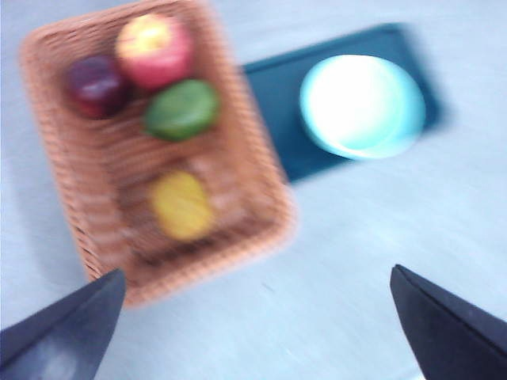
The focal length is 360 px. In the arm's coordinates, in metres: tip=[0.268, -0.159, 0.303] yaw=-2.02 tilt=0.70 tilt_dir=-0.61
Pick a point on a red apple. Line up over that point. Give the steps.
Red apple: pixel (155, 50)
Spot straight below the gripper: (227, 302)
Error right in the image ≈ -0.081 m
Error up in the image ≈ 0.236 m
Image right, in the arm's axes = (cos(yaw), sin(yaw)) = (cos(-2.02), sin(-2.02)) = (-0.434, -0.901)
Image up, in the arm's axes = (-sin(yaw), cos(yaw)) = (0.901, -0.434)
Move = error right × image right + error up × image up = -0.081 × (-0.434, -0.901) + 0.236 × (0.901, -0.434) = (0.248, -0.029) m
Target = tip + move = (0.268, -0.159) + (0.248, -0.029) = (0.516, -0.188) m
Distance to move = √(0.248² + (-0.029)²) = 0.250 m
Lined up before moving (within 0.02 m)? 0.250 ≥ 0.02, so no
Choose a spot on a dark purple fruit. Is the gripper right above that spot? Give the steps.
Dark purple fruit: pixel (97, 86)
Spot straight below the gripper: (227, 302)
Error right in the image ≈ -0.135 m
Error up in the image ≈ 0.201 m
Image right, in the arm's axes = (cos(yaw), sin(yaw)) = (cos(-2.02), sin(-2.02)) = (-0.434, -0.901)
Image up, in the arm's axes = (-sin(yaw), cos(yaw)) = (0.901, -0.434)
Move = error right × image right + error up × image up = -0.135 × (-0.434, -0.901) + 0.201 × (0.901, -0.434) = (0.240, 0.034) m
Target = tip + move = (0.268, -0.159) + (0.240, 0.034) = (0.508, -0.125) m
Distance to move = √(0.240² + 0.034²) = 0.242 m
Lined up (within 0.02 m)? 0.242 ≥ 0.02, so no
